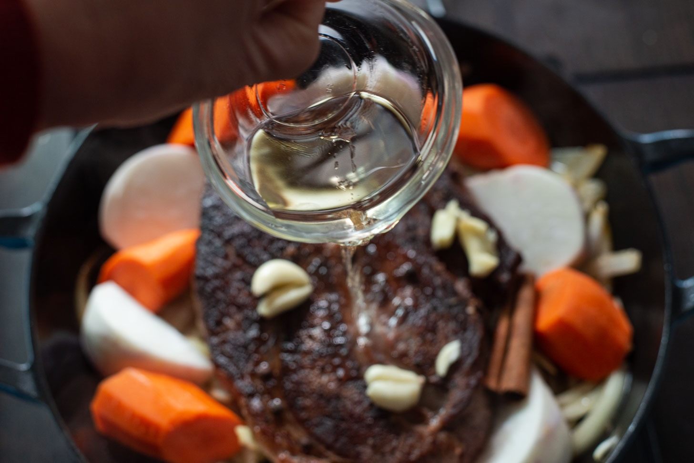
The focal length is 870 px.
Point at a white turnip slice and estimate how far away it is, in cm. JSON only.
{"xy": [135, 338], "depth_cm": 42.8}
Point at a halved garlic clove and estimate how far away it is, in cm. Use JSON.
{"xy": [478, 245], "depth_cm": 42.4}
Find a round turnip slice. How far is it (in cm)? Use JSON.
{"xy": [534, 215], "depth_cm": 47.0}
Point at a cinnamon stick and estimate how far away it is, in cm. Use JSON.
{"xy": [513, 344], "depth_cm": 42.9}
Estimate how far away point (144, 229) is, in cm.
47.4
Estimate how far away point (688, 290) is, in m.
0.419
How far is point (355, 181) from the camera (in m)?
0.333
